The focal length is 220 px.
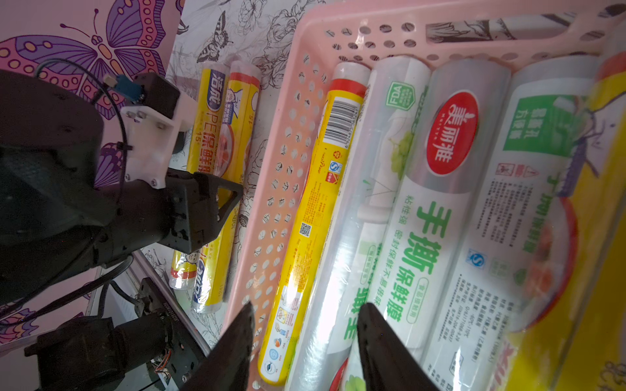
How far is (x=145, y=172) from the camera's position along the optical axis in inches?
7.06

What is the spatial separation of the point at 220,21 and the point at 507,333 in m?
0.492

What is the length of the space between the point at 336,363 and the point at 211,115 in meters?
0.309

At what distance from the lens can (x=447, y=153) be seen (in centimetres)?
14.4

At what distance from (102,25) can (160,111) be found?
1.317 ft

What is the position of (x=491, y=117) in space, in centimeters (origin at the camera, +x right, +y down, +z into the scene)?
(11.6, -4.4, 13.8)

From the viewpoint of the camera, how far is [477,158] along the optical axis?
0.460 feet

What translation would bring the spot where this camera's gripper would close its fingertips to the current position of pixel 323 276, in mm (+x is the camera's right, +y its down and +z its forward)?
(13, 16, 91)

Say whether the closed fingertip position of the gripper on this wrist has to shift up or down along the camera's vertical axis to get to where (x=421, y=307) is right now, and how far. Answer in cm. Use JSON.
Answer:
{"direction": "down", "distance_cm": 2.2}

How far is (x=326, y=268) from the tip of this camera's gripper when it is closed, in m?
0.091

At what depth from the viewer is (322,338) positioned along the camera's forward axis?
0.596ft

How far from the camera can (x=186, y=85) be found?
40.5 centimetres

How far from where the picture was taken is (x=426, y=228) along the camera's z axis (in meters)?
0.148

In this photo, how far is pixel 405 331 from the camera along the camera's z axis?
0.492 feet

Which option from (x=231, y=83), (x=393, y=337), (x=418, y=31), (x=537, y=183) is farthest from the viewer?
(x=231, y=83)

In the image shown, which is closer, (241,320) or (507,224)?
(241,320)

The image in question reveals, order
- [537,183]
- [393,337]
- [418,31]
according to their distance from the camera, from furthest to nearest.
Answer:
[418,31] → [537,183] → [393,337]

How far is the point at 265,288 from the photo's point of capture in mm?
218

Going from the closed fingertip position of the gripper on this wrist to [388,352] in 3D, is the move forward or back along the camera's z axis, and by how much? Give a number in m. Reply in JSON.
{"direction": "back", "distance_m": 0.027}

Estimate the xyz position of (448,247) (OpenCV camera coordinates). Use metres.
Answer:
(0.093, 0.034, 0.145)

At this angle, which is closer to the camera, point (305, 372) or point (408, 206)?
point (408, 206)

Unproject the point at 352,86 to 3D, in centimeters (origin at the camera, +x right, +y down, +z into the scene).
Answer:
(4.0, -8.7, 19.5)

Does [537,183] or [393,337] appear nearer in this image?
[393,337]

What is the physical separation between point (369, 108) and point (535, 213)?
0.390ft

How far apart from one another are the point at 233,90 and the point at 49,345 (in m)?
0.338

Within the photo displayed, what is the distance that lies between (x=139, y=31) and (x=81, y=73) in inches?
5.29

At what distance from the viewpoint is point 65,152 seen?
0.339ft
